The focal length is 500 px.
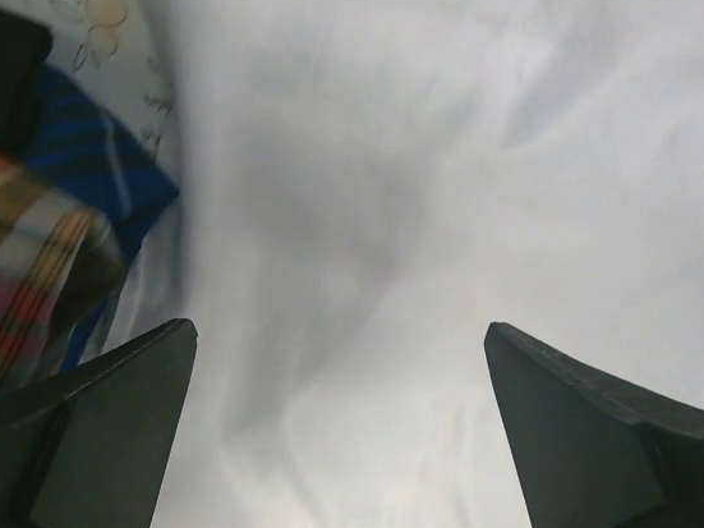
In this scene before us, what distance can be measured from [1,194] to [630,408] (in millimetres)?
129

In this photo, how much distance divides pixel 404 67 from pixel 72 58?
0.375 ft

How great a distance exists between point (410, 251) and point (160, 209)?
97mm

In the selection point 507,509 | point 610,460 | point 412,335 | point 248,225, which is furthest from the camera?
point 507,509

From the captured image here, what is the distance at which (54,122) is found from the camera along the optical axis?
0.481 ft

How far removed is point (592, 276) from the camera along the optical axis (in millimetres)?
217

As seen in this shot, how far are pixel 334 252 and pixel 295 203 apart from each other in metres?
0.025

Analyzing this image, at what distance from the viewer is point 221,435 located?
222 mm

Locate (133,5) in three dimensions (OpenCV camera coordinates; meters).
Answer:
(-0.073, -0.086, 0.165)

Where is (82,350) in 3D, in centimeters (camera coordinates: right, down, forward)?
(-10.1, 3.3, 18.5)

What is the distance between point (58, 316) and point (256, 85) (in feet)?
0.338

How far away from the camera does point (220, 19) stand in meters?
0.169

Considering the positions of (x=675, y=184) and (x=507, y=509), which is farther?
(x=507, y=509)

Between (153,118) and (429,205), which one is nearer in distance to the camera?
(153,118)

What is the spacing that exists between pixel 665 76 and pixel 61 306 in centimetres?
21.9

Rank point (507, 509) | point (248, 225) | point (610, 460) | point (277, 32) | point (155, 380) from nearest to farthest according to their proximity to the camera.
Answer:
point (610, 460)
point (155, 380)
point (277, 32)
point (248, 225)
point (507, 509)

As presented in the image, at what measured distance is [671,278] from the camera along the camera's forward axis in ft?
0.727

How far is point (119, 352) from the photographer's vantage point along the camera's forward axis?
111 millimetres

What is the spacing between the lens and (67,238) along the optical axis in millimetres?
106

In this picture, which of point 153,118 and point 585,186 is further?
point 585,186

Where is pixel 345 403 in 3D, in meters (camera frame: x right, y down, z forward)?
(-0.003, 0.062, 0.223)

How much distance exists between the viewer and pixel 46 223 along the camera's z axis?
4.16 inches

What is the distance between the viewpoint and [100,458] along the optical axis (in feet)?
0.302
